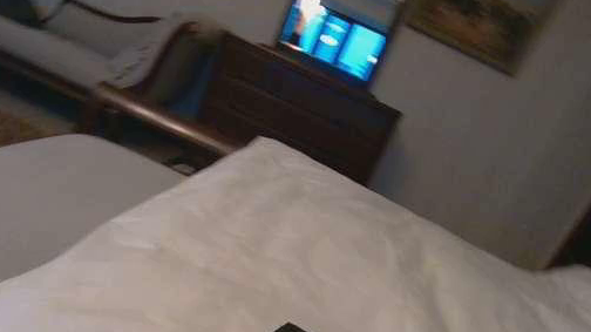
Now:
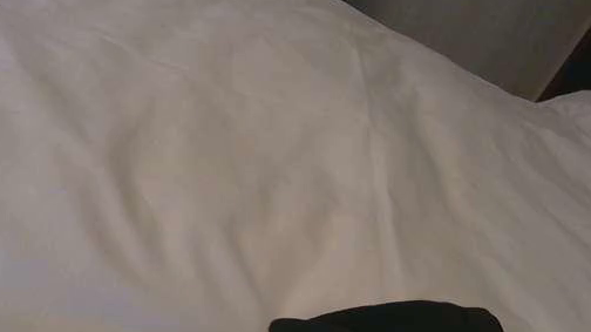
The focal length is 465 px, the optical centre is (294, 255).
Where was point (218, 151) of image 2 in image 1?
[314, 319]
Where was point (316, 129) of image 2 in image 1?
[368, 304]
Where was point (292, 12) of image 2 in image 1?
[343, 208]
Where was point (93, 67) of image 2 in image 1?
[239, 262]
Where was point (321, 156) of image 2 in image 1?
[373, 324]
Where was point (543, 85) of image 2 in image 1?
[552, 250]
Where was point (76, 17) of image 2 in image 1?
[219, 224]
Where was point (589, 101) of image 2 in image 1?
[582, 276]
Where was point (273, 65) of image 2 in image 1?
[336, 255]
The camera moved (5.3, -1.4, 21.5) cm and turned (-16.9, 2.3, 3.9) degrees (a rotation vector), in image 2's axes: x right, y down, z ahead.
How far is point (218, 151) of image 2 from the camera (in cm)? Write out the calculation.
Same point in image 1: (314, 319)
Lens distortion: small
With the camera's turn undone = (314, 319) rotated by (16.9, -2.3, -3.9) degrees = (295, 180)
Shift in x = 295 - 218 = 77 px
Pixels from centre = 295 - 294 = 1 px
Depth = (focal length * move right - pixels from centre * move ahead) / shift = (465 * 5.3 - 1 * 21.5) / 77 = (2464.5 - 21.5) / 77 = 2443 / 77 = 31.7 cm
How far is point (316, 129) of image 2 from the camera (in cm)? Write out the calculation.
Same point in image 1: (368, 304)
Lens distortion: small
With the camera's turn undone = (368, 304) rotated by (16.9, -2.3, -3.9) degrees = (348, 161)
Shift in x = 348 - 316 = 32 px
Pixels from centre = 348 - 294 = 54 px
Depth = (focal length * move right - pixels from centre * move ahead) / shift = (465 * 5.3 - 54 * 21.5) / 32 = (2464.5 - 1161) / 32 = 1303.5 / 32 = 40.7 cm
